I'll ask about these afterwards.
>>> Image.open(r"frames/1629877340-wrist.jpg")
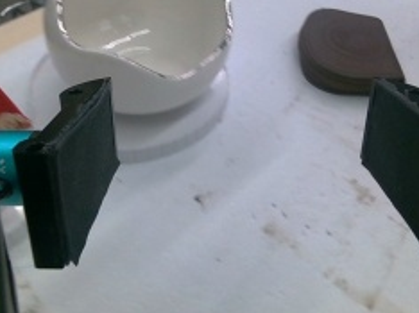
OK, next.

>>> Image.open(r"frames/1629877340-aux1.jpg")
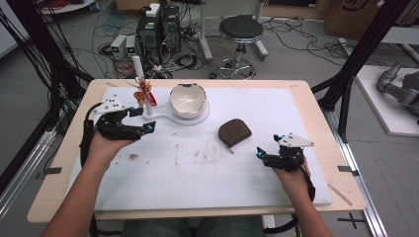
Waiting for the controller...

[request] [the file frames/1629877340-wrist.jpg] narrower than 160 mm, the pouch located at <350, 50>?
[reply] Yes.
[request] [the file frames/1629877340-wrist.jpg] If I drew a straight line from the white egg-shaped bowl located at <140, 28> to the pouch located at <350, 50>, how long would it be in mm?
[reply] 187 mm.
